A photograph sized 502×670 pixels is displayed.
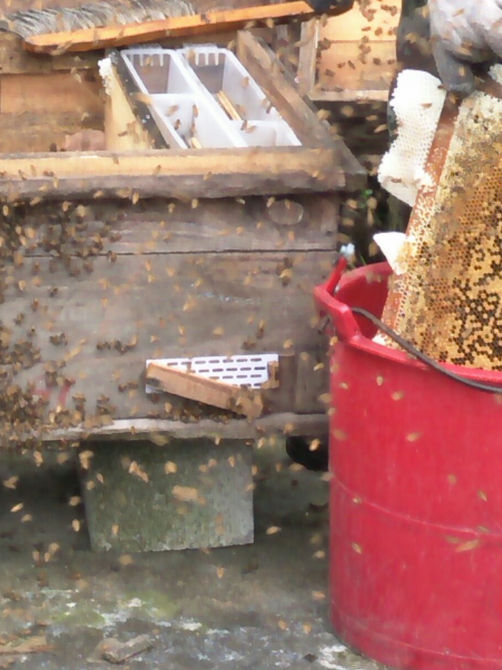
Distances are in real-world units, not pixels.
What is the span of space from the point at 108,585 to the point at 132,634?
0.20 meters

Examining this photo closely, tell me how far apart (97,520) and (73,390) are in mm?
354

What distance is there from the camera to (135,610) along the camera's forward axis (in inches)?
111

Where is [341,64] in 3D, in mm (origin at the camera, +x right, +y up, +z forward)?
(236, 708, 3809)

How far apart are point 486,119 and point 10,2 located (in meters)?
2.12

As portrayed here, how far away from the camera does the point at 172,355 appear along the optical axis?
9.10 feet

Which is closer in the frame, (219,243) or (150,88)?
(219,243)

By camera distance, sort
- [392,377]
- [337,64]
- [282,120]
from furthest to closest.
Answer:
1. [337,64]
2. [282,120]
3. [392,377]

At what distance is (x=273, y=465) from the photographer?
3.54m

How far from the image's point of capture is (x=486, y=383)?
236 cm

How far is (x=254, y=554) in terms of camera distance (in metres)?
3.10

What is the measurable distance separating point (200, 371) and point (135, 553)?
0.48m

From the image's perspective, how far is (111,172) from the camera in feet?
8.72

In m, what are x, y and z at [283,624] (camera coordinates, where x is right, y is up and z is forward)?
(0.06, -0.54, 2.81)

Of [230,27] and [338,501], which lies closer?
[338,501]

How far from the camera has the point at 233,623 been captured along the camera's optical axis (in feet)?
9.19

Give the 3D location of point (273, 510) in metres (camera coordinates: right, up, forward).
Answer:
(0.05, -0.39, 3.31)

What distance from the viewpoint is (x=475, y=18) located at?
7.12 ft

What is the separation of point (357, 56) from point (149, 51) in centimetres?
64

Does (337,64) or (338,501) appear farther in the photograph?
(337,64)

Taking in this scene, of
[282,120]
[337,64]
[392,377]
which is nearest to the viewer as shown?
[392,377]

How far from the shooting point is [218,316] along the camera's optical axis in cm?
277

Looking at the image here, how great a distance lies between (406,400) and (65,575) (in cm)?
88
